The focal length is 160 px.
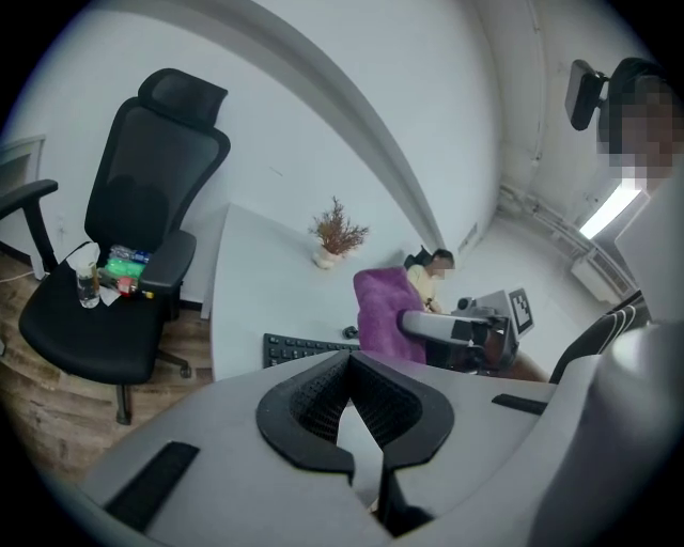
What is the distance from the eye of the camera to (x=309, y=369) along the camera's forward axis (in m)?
0.083

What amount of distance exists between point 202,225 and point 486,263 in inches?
149.24

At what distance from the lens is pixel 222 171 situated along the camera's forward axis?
531mm

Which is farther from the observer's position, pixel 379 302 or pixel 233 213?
pixel 233 213

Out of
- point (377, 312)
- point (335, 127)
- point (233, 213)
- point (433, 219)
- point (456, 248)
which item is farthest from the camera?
point (456, 248)

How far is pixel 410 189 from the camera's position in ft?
3.671

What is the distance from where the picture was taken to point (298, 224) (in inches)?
35.21

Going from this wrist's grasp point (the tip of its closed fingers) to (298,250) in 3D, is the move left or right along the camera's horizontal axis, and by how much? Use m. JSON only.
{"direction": "left", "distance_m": 0.214}

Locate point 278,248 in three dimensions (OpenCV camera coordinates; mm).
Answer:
(-252, -96, 577)

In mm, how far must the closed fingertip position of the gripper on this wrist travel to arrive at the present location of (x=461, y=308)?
187

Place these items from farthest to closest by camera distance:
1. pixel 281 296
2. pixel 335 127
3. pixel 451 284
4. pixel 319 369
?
1. pixel 451 284
2. pixel 335 127
3. pixel 281 296
4. pixel 319 369

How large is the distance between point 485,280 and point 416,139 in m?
2.851

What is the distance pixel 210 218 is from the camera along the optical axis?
0.613 meters

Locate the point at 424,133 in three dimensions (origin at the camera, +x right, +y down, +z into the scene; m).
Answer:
(0.473, -0.845, 0.724)

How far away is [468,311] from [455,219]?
1.865 m

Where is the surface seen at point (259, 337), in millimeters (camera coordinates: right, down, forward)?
(-146, 107, 244)

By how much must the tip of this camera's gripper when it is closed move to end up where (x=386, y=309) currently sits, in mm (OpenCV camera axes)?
(37, -15, 62)

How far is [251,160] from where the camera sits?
1.872ft

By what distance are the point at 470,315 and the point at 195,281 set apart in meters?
1.166

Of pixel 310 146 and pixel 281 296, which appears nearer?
pixel 281 296

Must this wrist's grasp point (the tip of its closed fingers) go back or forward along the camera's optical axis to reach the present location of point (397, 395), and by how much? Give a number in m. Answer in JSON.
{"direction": "back", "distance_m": 0.045}

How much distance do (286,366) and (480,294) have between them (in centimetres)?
339.2

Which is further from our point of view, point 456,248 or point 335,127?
point 456,248

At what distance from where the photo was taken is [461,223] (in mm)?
1710

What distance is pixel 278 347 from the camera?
0.752ft

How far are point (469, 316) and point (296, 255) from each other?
587 mm

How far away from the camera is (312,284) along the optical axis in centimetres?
51.8
